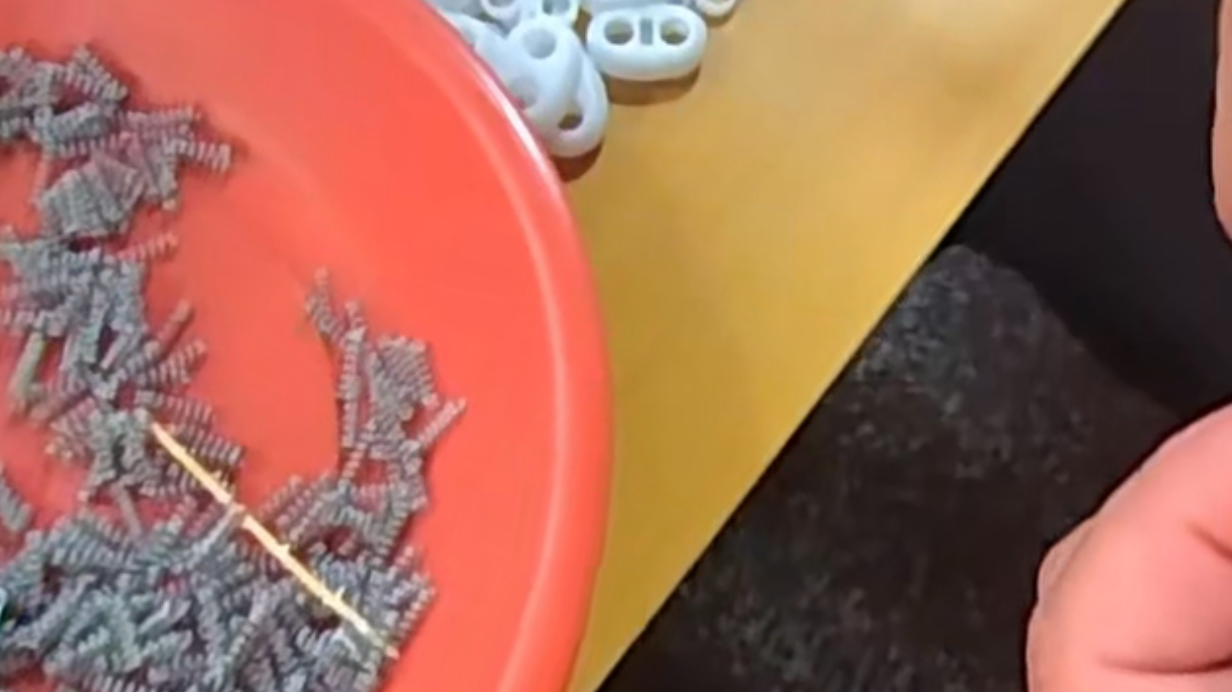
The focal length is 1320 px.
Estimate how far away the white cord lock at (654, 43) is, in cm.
24.5
